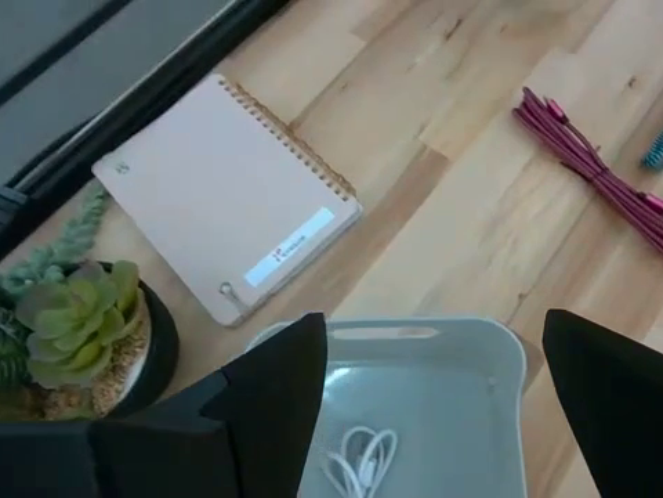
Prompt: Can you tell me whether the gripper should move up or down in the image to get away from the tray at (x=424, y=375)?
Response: Up

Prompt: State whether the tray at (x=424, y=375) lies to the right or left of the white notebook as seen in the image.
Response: Right

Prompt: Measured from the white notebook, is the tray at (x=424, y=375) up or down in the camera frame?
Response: Down

